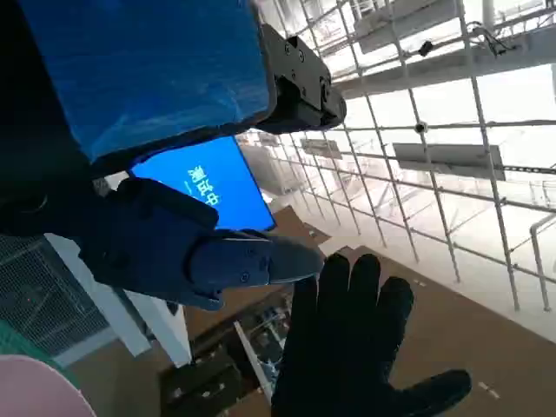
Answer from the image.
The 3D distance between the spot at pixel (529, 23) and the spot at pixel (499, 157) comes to 0.884m.
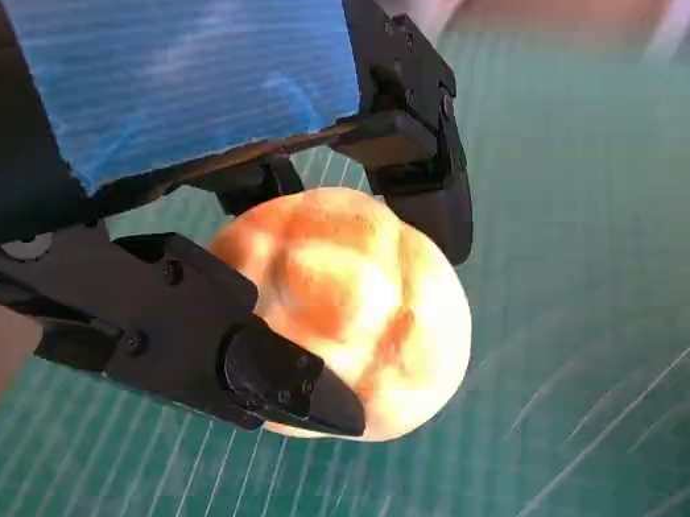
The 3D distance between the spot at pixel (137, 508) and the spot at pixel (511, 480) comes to 0.136m.
